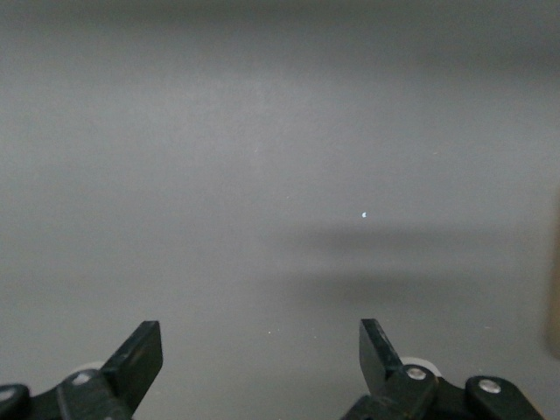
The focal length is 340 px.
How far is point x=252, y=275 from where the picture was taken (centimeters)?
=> 48.8 cm from the camera.
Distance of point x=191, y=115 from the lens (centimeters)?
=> That's 46.1 cm.
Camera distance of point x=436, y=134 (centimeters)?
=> Estimated at 44.3 cm.
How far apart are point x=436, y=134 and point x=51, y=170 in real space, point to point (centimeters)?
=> 54.0 cm
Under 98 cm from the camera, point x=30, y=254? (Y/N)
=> Y.
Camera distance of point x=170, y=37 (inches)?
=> 17.7 in.
